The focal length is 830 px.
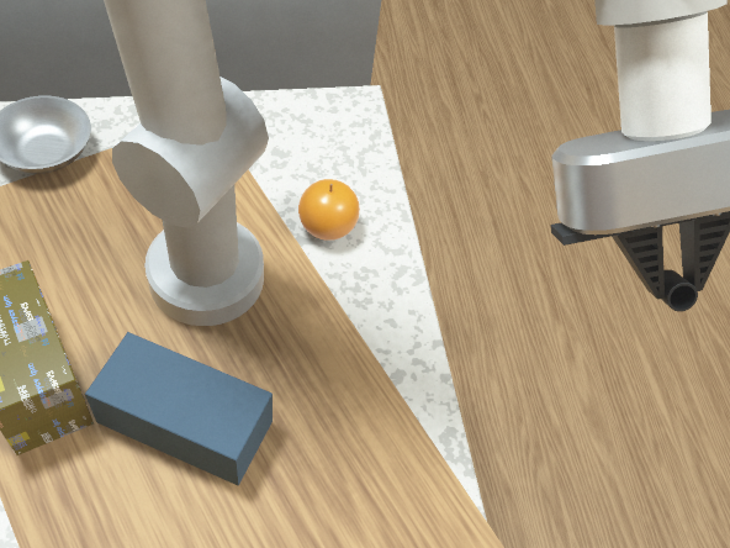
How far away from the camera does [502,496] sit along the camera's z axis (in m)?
1.597

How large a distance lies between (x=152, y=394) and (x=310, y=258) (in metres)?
0.231

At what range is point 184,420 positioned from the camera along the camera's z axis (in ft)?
2.178

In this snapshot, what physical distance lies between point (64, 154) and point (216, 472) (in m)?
0.397

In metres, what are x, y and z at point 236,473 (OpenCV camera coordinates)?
(-0.105, 0.162, 0.672)

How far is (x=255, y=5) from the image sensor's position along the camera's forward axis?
3.192 ft

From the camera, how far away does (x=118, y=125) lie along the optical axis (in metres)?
0.915

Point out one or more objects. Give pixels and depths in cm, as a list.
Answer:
- box (181, 407): 67.0 cm
- cap (678, 291): 49.9 cm
- bowl (38, 133): 89.1 cm

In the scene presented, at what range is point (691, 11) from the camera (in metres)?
0.406

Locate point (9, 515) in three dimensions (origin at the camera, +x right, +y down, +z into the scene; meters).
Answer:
(-0.287, 0.194, 0.664)

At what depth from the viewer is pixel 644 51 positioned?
16.78 inches

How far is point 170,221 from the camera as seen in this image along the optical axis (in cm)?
66.3

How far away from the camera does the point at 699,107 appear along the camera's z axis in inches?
17.09

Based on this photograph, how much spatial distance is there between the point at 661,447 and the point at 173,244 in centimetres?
129.4
